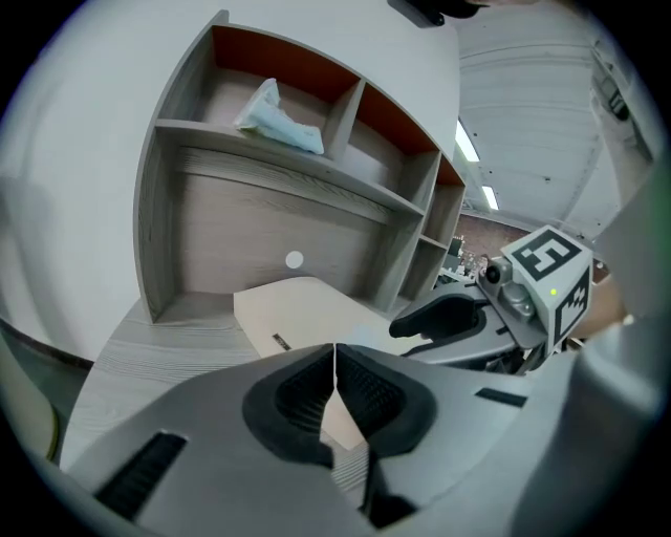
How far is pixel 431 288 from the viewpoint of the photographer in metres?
0.621

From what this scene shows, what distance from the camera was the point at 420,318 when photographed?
158 millimetres

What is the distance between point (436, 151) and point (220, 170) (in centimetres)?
57.6

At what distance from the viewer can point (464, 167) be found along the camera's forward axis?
2.297m

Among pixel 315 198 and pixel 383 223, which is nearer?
pixel 315 198

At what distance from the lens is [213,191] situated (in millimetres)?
270

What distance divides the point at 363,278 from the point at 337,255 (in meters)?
0.158

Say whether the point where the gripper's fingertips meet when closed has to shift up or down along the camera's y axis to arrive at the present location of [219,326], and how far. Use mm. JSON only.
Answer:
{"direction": "down", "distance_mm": 63}

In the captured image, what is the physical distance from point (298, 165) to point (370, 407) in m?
0.353

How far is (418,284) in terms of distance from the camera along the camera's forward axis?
2.199 ft

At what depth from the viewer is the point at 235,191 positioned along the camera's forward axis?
293 millimetres

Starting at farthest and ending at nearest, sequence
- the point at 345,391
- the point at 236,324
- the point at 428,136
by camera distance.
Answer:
the point at 428,136 > the point at 236,324 > the point at 345,391

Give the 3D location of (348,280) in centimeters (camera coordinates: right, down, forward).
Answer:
(4.9, 4.7, 55.0)

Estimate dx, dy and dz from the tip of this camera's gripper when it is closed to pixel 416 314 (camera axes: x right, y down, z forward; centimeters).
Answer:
(8.1, -0.3, 4.5)

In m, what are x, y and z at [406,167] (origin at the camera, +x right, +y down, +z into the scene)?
(0.248, -0.346, 0.467)

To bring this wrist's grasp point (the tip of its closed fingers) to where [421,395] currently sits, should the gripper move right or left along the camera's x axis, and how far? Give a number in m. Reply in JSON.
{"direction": "right", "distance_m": 0.024}

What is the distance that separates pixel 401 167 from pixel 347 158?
0.224 m

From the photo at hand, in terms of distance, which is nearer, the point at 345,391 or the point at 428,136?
the point at 345,391

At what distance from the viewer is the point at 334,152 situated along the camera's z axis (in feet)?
0.830

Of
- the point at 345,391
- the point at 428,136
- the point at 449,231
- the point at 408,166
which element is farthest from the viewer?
the point at 449,231

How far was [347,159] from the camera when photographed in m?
0.384

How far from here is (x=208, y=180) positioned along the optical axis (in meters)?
0.256

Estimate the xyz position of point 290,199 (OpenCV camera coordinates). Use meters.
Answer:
(-0.105, -0.163, 0.359)

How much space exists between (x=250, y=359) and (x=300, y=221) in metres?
0.323

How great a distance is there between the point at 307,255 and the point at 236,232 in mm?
194

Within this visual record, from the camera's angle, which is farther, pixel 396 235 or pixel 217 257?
pixel 396 235

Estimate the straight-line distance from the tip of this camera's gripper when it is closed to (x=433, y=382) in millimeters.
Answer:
69
